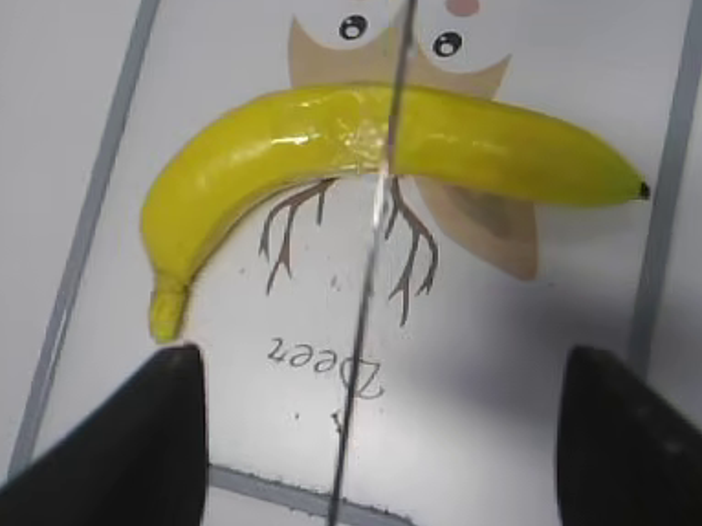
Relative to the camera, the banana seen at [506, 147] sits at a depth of 29.7cm.
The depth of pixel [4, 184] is 36.0cm.
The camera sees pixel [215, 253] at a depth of 34.2cm.
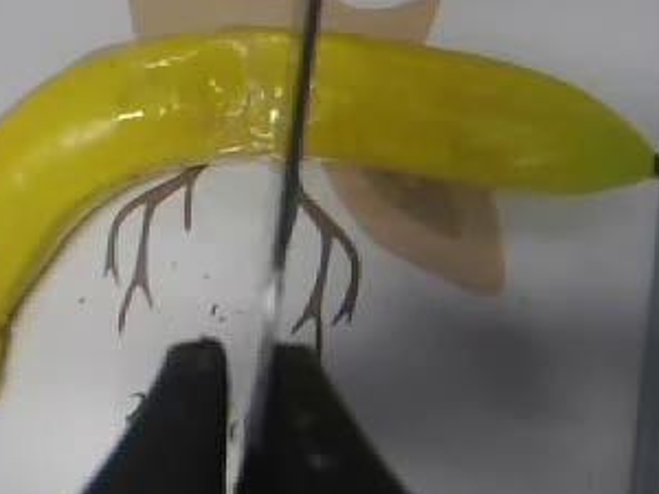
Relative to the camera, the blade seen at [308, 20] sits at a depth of 25.5cm.
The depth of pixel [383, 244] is 28.1cm.
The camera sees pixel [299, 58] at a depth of 25.1cm.
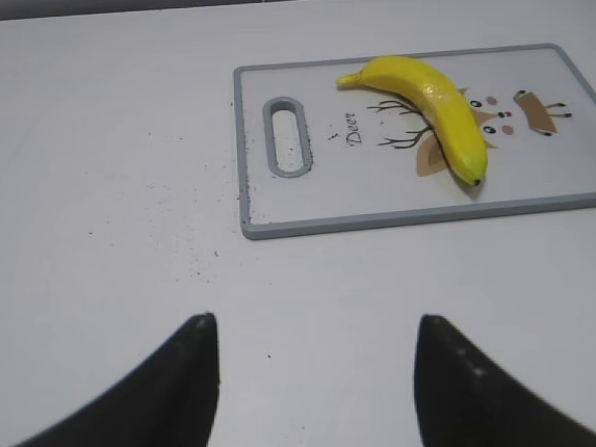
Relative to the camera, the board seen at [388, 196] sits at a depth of 43.0cm.
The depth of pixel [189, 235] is 42.1cm.
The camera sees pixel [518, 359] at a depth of 34.5cm.
